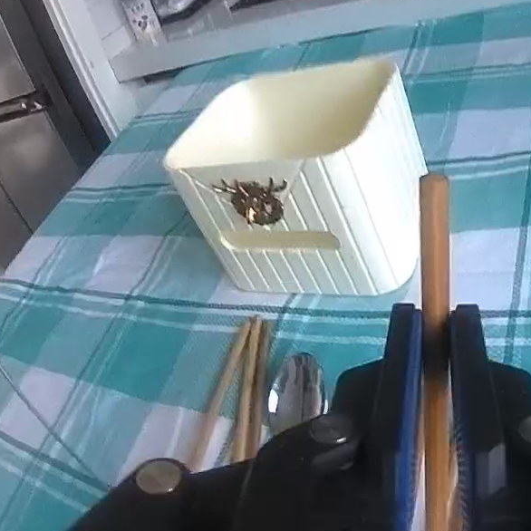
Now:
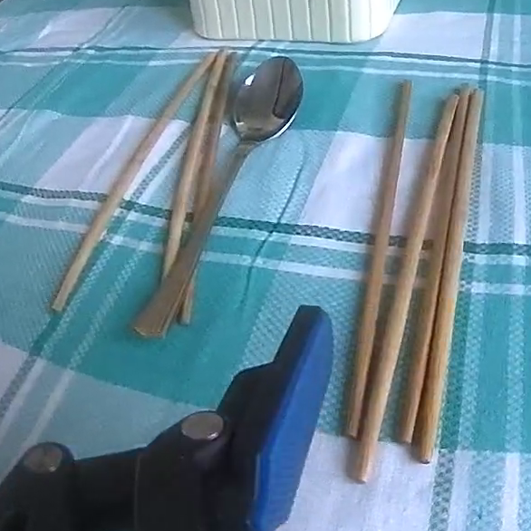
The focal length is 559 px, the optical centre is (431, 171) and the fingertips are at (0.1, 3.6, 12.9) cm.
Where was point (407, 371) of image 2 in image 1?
out of view
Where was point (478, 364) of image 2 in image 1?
out of view
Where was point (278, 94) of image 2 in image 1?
[303, 407]
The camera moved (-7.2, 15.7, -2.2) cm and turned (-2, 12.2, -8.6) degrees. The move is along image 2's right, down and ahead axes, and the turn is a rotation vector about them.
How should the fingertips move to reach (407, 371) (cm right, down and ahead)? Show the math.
Match in image 1: out of view, so can't triangulate
Estimated depth: about 19.2 cm
Right of the camera: about -0.9 cm
Down from the camera: about 7.2 cm
From the fingertips = (right, down, depth) - fingertips = (-0.9, 7.2, 19.2) - (0.1, 3.6, 12.9) = (-1.0, 3.6, 6.3) cm
If I closed now, would that point be between the fingertips? no
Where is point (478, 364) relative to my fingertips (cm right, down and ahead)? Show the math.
Match in image 1: out of view, so can't triangulate
Estimated depth: about 19.6 cm
Right of the camera: about 1.7 cm
Down from the camera: about 7.1 cm
From the fingertips = (right, down, depth) - fingertips = (1.7, 7.1, 19.6) - (0.1, 3.6, 12.9) = (1.6, 3.5, 6.7) cm
If I closed now, would that point be between the fingertips? no
